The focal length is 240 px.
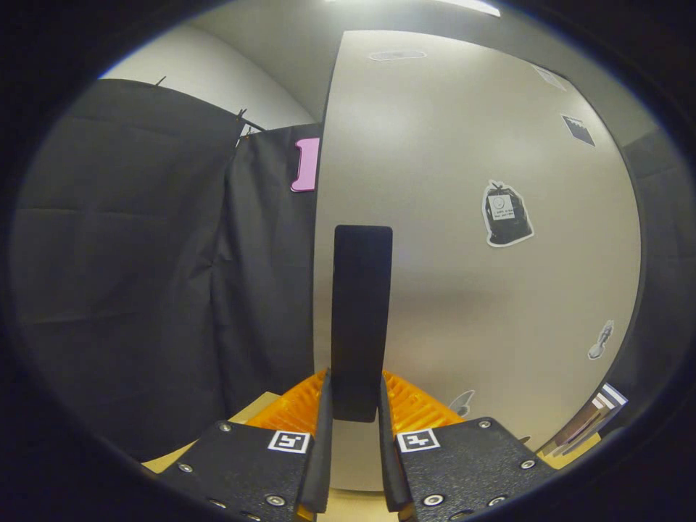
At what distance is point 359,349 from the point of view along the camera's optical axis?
11.9 centimetres

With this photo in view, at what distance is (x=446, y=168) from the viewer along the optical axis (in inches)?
6.11

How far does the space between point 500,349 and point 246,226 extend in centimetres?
104.8

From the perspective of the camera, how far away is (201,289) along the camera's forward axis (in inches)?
35.56

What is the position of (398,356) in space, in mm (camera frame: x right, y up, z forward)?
(36, -79, 156)

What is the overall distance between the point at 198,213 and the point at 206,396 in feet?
3.164

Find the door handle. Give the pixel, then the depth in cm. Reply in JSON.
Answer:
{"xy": [361, 319], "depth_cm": 11.9}

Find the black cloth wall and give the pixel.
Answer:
[135,275]

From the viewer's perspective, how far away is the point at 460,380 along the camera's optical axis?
150 millimetres

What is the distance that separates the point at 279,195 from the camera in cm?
101.3

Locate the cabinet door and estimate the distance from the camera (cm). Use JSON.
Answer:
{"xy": [468, 290], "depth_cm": 15.1}

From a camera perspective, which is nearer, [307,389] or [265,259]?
[307,389]

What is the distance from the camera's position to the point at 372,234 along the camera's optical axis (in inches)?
4.60

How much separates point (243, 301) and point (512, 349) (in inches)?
38.57

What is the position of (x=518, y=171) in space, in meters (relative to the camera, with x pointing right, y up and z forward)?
(0.137, 0.086, 0.143)

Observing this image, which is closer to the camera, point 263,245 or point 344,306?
point 344,306

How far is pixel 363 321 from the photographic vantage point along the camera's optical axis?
11.8 cm

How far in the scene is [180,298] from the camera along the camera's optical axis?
0.813m

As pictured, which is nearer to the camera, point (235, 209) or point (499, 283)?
point (499, 283)

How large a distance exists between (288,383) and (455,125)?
102.0 cm
